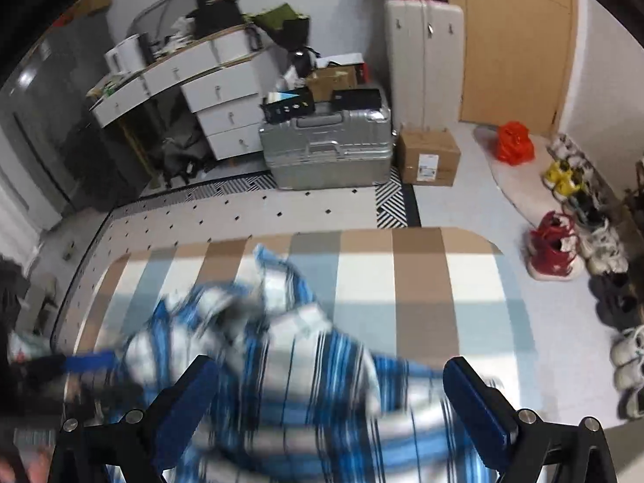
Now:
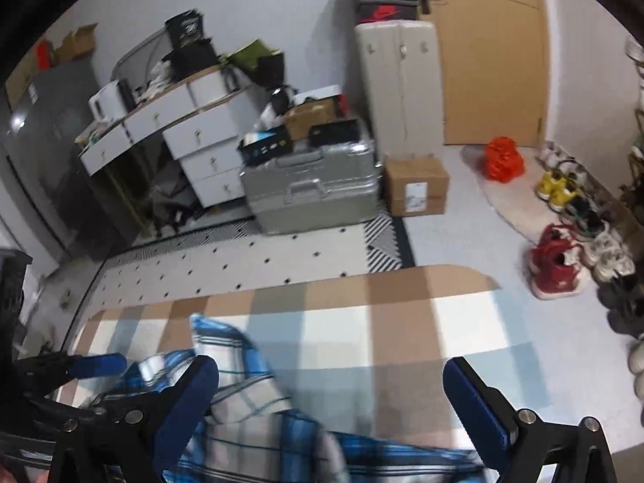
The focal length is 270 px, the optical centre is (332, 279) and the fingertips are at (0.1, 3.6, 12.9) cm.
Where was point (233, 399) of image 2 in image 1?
[285, 318]
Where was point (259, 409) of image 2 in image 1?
[307, 327]
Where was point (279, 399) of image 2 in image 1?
[324, 320]
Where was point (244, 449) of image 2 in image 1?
[293, 359]
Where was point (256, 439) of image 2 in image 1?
[304, 352]
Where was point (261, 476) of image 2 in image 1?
[306, 386]
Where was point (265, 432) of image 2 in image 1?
[311, 347]
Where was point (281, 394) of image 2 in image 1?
[325, 317]
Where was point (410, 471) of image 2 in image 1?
[428, 387]
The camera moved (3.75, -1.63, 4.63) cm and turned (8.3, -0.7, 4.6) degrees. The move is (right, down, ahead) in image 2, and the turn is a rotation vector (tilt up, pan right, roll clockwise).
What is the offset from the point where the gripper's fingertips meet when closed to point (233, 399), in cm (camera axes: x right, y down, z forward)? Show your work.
In image 1: (285, 318)
Lens distortion: too large to triangulate
Depth ≈ 16.6 cm
Right of the camera ≈ -6.9 cm
Down from the camera ≈ 8.4 cm
Offset = (right, down, depth) − fingertips = (-6.9, 8.4, 16.6) − (0.1, 3.6, 12.9) = (-7.0, 4.8, 3.7) cm
Is that point where the fingertips would close? no
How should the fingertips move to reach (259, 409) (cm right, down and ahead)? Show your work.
In image 1: (307, 327)
Lens distortion: too large to triangulate
Depth ≈ 16.6 cm
Right of the camera ≈ -5.0 cm
Down from the camera ≈ 9.0 cm
Offset = (right, down, depth) − fingertips = (-5.0, 9.0, 16.6) − (0.1, 3.6, 12.9) = (-5.1, 5.4, 3.7) cm
Is that point where the fingertips would close? no
